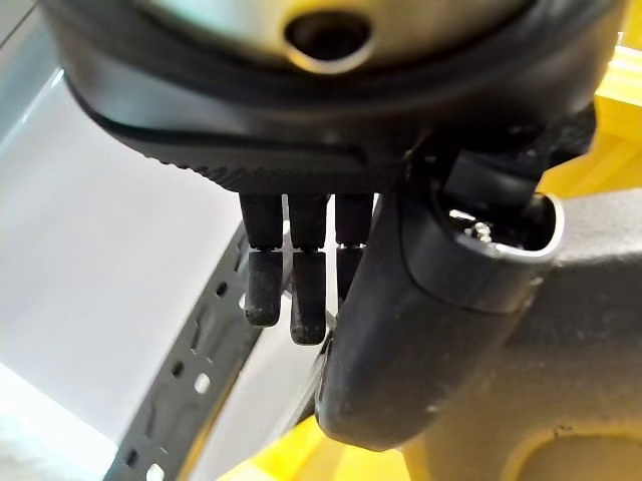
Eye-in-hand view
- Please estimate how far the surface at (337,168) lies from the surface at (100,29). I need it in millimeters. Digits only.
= 41
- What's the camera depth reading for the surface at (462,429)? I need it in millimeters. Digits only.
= 84
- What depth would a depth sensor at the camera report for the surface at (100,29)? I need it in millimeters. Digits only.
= 41
